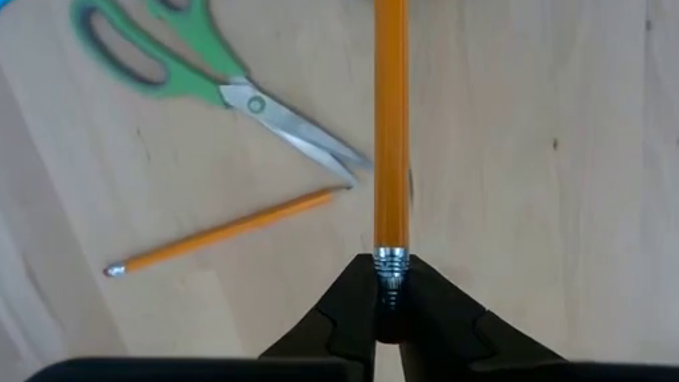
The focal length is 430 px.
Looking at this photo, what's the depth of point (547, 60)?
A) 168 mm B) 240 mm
B)
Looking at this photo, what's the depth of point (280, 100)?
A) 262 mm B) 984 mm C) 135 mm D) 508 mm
A)
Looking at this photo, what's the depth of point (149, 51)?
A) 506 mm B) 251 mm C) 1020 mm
B)
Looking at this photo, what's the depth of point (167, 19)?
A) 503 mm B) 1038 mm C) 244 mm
C)
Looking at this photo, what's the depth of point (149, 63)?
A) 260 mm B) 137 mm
A)
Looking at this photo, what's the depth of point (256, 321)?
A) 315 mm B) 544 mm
A)
